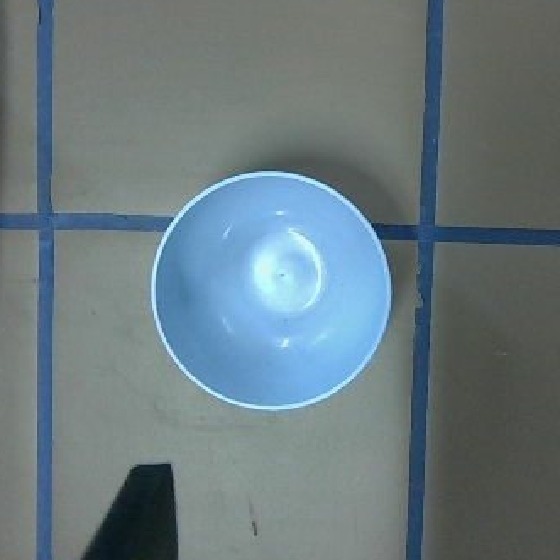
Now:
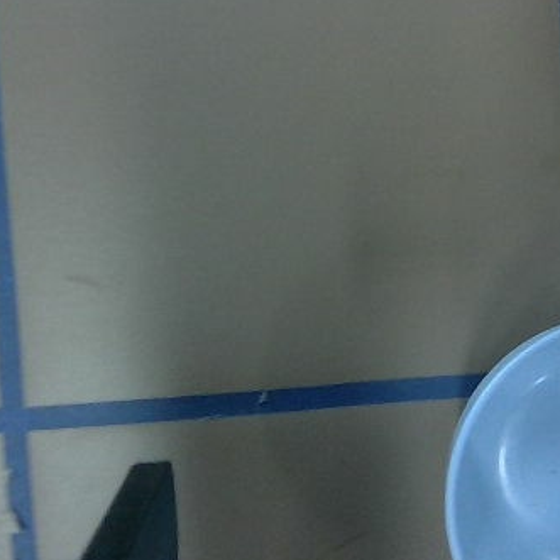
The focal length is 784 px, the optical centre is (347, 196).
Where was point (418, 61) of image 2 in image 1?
out of view
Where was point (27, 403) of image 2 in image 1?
[436, 223]
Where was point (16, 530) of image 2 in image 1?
[419, 305]
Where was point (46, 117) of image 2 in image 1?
[471, 36]
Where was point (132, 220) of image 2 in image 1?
[520, 110]
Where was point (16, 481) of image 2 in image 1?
[425, 272]
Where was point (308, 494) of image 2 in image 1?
out of view
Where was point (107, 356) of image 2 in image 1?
[492, 198]
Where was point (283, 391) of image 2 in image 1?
out of view
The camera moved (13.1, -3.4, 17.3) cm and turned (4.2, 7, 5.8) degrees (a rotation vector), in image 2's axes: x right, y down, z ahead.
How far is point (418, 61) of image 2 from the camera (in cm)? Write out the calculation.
Same point in image 1: out of view, so can't triangulate
Estimated depth: about 32.9 cm
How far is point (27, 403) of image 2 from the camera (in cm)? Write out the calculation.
Same point in image 1: (436, 223)
Lens distortion: small
Without the rotation = (436, 223) rotated by (-4.2, -7, -5.8) degrees = (345, 276)
Disparity in x = 345 - 27 = 318 px
Pixels from centre = 345 - 347 = -2 px
Depth = (focal length * move right - pixels from centre * move ahead) / disparity = (784 * 13.1 - (-2) * 17.3) / 318 = (10270.4 - (-34.6)) / 318 = 10305 / 318 = 32.4 cm
